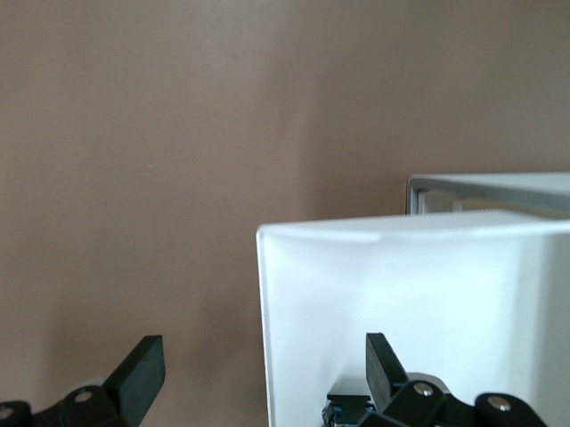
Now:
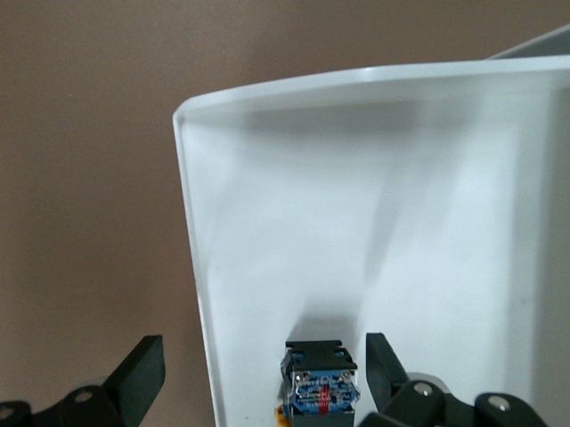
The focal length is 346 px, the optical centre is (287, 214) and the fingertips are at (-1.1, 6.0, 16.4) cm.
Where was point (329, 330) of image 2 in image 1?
[361, 387]
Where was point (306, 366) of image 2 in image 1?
[345, 419]
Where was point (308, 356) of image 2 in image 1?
[346, 410]
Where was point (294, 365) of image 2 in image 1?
[335, 417]
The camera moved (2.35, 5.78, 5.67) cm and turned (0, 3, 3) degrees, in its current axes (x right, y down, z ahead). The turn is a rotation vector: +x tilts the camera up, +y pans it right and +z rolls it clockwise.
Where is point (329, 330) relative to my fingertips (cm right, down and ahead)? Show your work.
In image 1: (361, 387)
Lens distortion: small
Without the rotation = (361, 387) rotated by (0, -3, -3) degrees = (351, 382)
Shift in y = 382 − 330 = 52 px
Pixels from centre = 382 − 214 = 168 px
Depth = (focal length × move down − pixels from centre × move ahead) ÷ shift = (346 × 5.78 − 168 × 5.67) ÷ 52 = (1999.88 − 952.56) ÷ 52 = 1047.32 ÷ 52 = 20.1 cm
Right of the camera = (x − centre x) × depth ÷ focal length = (329 − 287) × 20.1 ÷ 346 = 2.4 cm
Down from the camera = (y − centre y) × depth ÷ focal length = (330 − 214) × 20.1 ÷ 346 = 6.7 cm
Offset = (right, down, depth) − fingertips = (2.4, 6.7, 20.1) − (-1.1, 6.0, 16.4) = (3.5, 0.7, 3.7) cm
Between the fingers? no
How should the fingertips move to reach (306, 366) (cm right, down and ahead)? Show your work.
In image 1: (345, 419)
Lens distortion: small
Without the rotation = (345, 419) rotated by (0, -3, -3) degrees = (337, 415)
Shift in y = 415 − 366 = 49 px
Pixels from centre = 415 − 214 = 201 px
Depth = (focal length × move down − pixels from centre × move ahead) ÷ shift = (346 × 5.78 − 201 × 5.67) ÷ 49 = (1999.88 − 1139.67) ÷ 49 = 860.21 ÷ 49 = 17.6 cm
Right of the camera = (x − centre x) × depth ÷ focal length = (306 − 287) × 17.6 ÷ 346 = 1.0 cm
Down from the camera = (y − centre y) × depth ÷ focal length = (366 − 214) × 17.6 ÷ 346 = 7.7 cm
Offset = (right, down, depth) − fingertips = (1.0, 7.7, 17.6) − (-1.1, 6.0, 16.4) = (2.1, 1.7, 1.2) cm
Between the fingers? no
